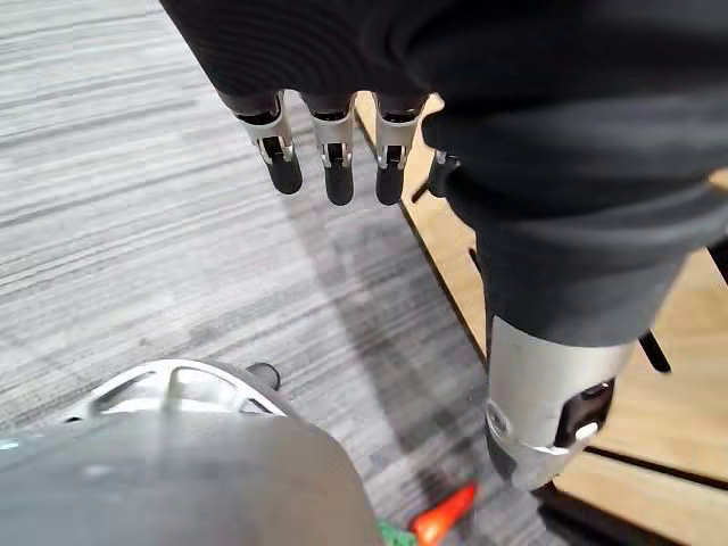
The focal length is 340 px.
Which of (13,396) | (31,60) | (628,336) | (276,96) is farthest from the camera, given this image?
(31,60)

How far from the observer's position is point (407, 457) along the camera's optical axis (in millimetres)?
613

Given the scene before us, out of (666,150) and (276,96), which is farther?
(276,96)

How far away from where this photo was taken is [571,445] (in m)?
0.083

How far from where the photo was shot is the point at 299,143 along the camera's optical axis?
2.472 feet

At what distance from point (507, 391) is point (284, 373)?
0.571 metres

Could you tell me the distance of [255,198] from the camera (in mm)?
695

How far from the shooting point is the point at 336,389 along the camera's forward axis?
617 millimetres

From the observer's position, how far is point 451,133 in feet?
0.202

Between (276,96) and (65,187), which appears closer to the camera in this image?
(276,96)

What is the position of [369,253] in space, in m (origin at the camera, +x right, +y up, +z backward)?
(-0.009, 0.065, -0.712)

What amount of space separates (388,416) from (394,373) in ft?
0.252

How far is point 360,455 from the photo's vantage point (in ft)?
1.959

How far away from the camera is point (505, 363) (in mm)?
81

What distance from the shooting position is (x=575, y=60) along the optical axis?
0.042m

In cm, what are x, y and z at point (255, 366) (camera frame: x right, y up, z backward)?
(-20.5, -14.3, -59.7)

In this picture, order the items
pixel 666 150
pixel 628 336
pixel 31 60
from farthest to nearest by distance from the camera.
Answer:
pixel 31 60 → pixel 628 336 → pixel 666 150

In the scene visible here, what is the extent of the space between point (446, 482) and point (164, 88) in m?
0.966

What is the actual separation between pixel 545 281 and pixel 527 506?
76.0cm

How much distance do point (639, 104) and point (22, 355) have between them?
0.789 m

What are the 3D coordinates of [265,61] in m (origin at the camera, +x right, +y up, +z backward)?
(-0.024, 0.050, -0.078)

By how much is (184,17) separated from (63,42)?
99.9cm
